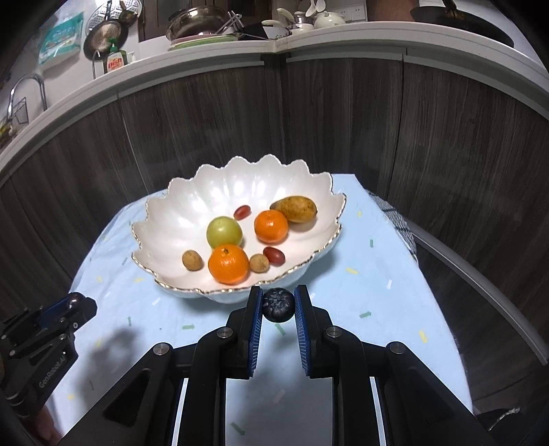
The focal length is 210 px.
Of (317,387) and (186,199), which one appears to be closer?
(317,387)

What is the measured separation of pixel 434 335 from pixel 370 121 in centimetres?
38.9

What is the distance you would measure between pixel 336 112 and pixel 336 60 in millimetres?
130

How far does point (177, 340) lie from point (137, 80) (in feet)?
1.773

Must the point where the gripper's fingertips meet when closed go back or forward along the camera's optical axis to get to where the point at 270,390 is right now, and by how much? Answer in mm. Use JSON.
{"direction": "forward", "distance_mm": 25}

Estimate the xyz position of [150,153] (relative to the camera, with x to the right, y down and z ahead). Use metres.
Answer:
(-0.324, -0.210, 0.440)

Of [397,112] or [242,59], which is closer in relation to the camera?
[397,112]

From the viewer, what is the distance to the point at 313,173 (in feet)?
1.953

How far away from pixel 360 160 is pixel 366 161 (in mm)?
17

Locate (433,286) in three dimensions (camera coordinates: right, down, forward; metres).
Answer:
(0.350, 0.114, 0.371)

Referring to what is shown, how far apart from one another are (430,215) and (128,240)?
575mm

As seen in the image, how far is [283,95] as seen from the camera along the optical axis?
1.758 feet

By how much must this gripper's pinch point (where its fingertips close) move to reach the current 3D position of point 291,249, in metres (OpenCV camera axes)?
(0.017, -0.018, 0.146)

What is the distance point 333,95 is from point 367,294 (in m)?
0.426

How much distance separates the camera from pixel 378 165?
0.391 metres

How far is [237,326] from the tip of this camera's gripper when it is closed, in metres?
0.050

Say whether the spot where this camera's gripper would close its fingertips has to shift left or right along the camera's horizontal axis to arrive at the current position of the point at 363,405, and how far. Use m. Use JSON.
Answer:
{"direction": "right", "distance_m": 0.022}

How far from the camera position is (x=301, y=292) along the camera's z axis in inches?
4.31

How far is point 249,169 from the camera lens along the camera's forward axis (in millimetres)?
372

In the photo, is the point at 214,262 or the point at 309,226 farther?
the point at 309,226

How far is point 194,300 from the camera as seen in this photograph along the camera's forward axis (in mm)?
235

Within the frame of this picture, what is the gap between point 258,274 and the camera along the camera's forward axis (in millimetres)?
249

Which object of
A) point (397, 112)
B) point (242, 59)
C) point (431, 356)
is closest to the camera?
point (431, 356)

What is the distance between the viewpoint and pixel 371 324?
192mm

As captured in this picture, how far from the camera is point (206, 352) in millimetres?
62

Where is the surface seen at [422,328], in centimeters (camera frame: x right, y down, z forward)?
(15.7, 10.0, 17.3)

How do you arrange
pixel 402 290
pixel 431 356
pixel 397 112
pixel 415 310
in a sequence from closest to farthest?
1. pixel 431 356
2. pixel 415 310
3. pixel 402 290
4. pixel 397 112
